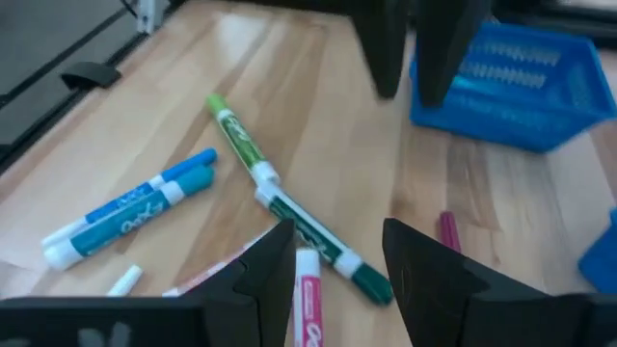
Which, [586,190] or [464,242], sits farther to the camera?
[586,190]

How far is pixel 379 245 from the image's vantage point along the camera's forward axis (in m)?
0.225

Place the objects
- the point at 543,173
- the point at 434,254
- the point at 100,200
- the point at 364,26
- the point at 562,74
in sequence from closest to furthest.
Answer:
the point at 434,254 < the point at 364,26 < the point at 100,200 < the point at 543,173 < the point at 562,74

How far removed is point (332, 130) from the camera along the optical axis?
29.4 centimetres

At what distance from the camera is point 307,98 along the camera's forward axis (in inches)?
12.64

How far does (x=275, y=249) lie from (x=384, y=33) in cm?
10.4

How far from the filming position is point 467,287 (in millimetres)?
61

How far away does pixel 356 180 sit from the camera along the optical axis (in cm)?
26.0

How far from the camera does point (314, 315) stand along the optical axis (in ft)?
0.591

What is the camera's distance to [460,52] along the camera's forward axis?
14.2cm

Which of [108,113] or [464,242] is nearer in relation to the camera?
[464,242]

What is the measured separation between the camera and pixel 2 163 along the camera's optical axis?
26.6 cm

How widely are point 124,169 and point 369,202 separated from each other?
0.678ft

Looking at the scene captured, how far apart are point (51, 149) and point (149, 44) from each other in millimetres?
174

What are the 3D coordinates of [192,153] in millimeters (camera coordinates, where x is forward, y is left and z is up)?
(275, 103, 19)

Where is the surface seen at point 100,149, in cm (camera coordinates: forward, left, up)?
(27.7, 18.6, 2.3)

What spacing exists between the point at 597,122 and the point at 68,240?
0.382 metres

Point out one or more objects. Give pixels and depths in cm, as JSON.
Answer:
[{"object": "green marker", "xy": [318, 236], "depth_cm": 21.1}]
